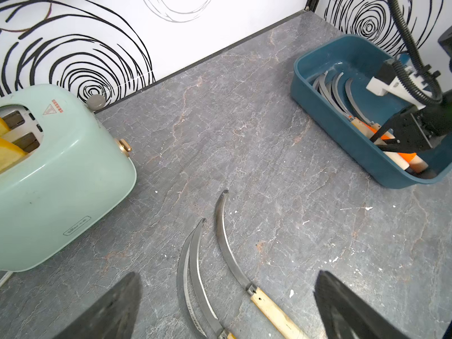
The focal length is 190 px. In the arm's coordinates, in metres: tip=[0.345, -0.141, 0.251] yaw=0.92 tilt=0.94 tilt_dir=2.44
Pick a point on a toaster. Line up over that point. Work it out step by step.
Toaster: at (23, 214)
Where the gripper would land: (219, 274)
Gap right in the image ≈ -0.228 m
Gap up in the image ≈ 0.060 m
Image right, in the arm's axes = (cos(yaw), sin(yaw)) = (cos(0.92), sin(0.92)) = (0.606, 0.796)
Image up, in the arm's axes = (-sin(yaw), cos(yaw)) = (-0.796, 0.606)
Move = gap right * image right + gap up * image up = -0.228 * (0.606, 0.796) + 0.060 * (-0.796, 0.606) = (-0.186, -0.145) m
Target = tip + move = (0.345, -0.141) + (-0.186, -0.145) = (0.159, -0.286) m
Distance to move = sqrt((-0.186)^2 + (-0.145)^2) = 0.236 m
Lined up before moving (within 0.02 m)? 0.236 >= 0.02, so no
